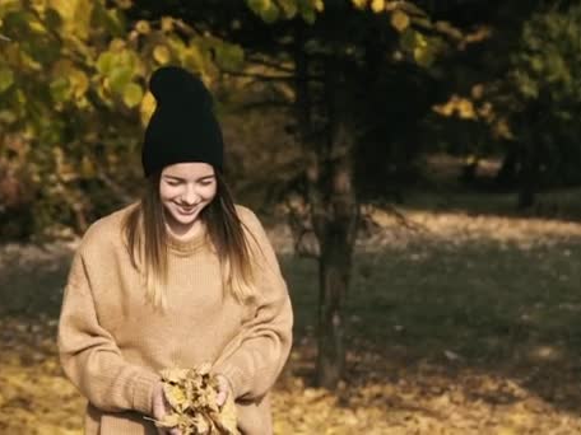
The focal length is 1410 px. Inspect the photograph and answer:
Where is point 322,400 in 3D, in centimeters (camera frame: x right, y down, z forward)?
(21, 117, 900)

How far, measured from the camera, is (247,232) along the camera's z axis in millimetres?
3755

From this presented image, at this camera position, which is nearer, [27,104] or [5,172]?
[27,104]

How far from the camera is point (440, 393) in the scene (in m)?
9.26

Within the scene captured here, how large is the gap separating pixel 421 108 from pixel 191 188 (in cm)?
550

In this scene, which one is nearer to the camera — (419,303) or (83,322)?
(83,322)

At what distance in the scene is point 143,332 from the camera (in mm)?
3609

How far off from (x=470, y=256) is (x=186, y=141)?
14341 millimetres

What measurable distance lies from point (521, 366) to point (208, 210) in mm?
6837

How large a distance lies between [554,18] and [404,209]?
19.3 feet

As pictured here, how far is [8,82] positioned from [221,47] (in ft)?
4.25

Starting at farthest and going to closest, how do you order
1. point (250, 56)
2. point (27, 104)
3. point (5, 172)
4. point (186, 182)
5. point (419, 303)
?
point (5, 172) > point (419, 303) > point (250, 56) > point (27, 104) > point (186, 182)

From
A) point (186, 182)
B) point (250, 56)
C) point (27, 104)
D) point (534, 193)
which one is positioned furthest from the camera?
point (534, 193)

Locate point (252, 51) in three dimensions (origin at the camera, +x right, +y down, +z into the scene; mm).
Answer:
(-233, -1030, 8722)

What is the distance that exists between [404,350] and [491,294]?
10.6 feet

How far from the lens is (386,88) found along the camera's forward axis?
890cm

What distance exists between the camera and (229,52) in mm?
6499

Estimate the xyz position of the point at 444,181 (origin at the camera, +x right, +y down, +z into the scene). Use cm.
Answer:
(363, -86, 3328)

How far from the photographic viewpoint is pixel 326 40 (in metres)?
8.18

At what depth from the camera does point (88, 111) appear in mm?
8661

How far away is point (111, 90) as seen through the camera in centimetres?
611

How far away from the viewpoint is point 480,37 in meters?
9.04

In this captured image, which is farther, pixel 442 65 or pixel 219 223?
pixel 442 65
